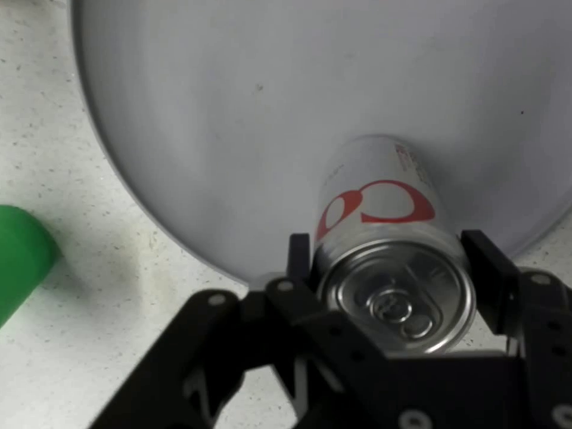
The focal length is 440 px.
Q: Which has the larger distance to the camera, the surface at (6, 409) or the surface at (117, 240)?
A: The surface at (6, 409) is further.
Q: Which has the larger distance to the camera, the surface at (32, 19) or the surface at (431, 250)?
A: The surface at (32, 19) is further.
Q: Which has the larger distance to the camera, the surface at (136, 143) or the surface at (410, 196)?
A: The surface at (136, 143) is further.
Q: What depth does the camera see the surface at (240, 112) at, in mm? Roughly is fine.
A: That's 227 millimetres.
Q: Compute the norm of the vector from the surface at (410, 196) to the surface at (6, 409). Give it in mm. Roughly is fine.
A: Best guess: 369 millimetres.
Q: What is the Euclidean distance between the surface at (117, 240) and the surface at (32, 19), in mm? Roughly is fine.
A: approx 126 millimetres
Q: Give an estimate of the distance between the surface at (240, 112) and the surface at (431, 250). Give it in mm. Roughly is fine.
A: My estimate is 133 millimetres.
